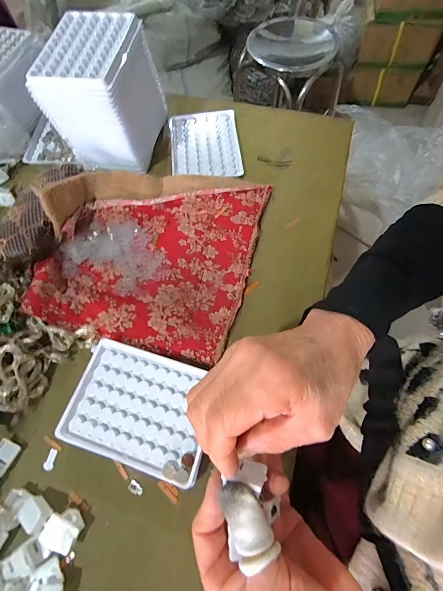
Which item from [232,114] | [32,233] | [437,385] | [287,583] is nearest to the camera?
[287,583]

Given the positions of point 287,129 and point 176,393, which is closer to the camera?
point 176,393

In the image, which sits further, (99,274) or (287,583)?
(99,274)

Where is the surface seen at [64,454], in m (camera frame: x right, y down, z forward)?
(-0.148, 0.150, 0.301)

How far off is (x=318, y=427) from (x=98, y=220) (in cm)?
34.3

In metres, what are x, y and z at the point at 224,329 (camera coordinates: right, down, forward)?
(0.003, 0.036, 0.329)

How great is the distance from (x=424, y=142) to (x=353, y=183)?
0.314 meters

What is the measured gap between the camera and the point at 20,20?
1701 mm

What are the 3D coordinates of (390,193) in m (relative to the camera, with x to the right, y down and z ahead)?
(0.621, -0.377, 1.142)

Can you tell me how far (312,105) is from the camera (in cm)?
149.4

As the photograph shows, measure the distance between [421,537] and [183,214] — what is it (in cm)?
35.3

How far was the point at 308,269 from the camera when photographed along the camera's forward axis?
365 mm

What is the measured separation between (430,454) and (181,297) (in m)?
0.252

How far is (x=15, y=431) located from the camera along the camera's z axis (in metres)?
0.309

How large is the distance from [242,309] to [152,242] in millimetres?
134

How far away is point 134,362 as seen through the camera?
0.309 metres

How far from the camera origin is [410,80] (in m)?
1.415

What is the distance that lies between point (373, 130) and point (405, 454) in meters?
1.431

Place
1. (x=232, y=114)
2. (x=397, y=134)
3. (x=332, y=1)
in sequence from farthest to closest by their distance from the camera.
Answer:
(x=332, y=1)
(x=397, y=134)
(x=232, y=114)

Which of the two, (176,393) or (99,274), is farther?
(99,274)

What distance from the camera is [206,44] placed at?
1314 mm

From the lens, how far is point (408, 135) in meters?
1.271

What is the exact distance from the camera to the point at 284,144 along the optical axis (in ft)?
1.453
